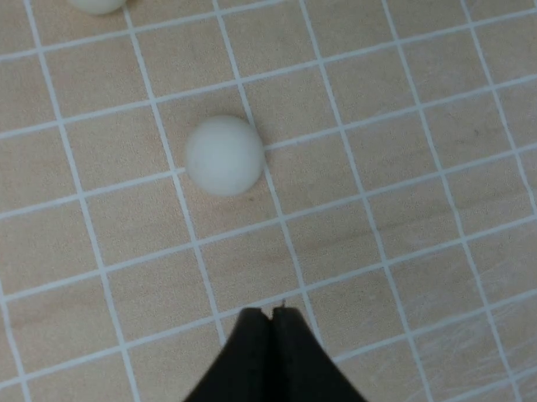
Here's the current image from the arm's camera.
<question>Can you estimate how wide the plain ball actually is (cm)? Number only.</question>
<answer>3.9</answer>
<question>what is distance of the plain ball to the camera
Use cm. Number only.</question>
<answer>24.7</answer>
